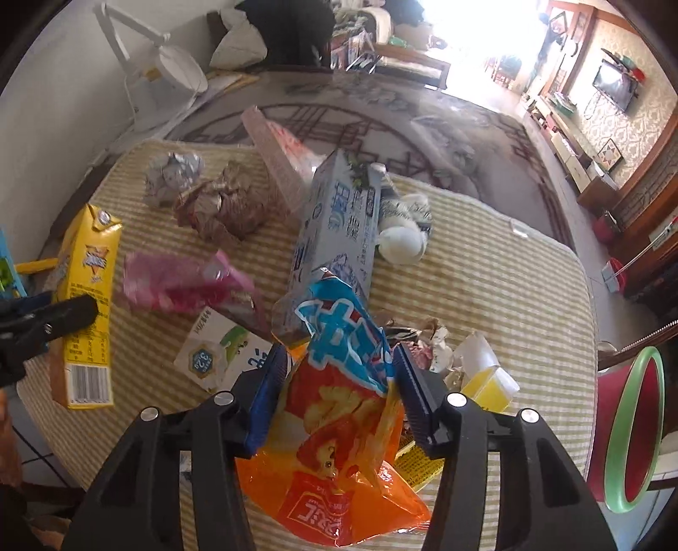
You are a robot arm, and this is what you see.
The white milk carton at pixel (220, 352) appears at a camera distance of 15 centimeters.
From the white milk carton at pixel (220, 352) to the checked yellow cloth at pixel (487, 271) it is 25 centimeters.
In the comparison between the orange crisp bag at pixel (339, 428) and the checked yellow cloth at pixel (487, 271), the closer to the camera is the orange crisp bag.
Looking at the long pale-blue toothpaste box at pixel (335, 229) and point (515, 462), what sits nearer the lens is point (515, 462).
The scene depth at point (207, 210) is 19 centimeters.
Along the camera's viewing axis, point (470, 391) is 14 centimeters out.
In terms of distance to the camera, between point (316, 460) and point (514, 329) the larger belongs to point (514, 329).
The distance between the lens and point (507, 295) is 22 centimeters.
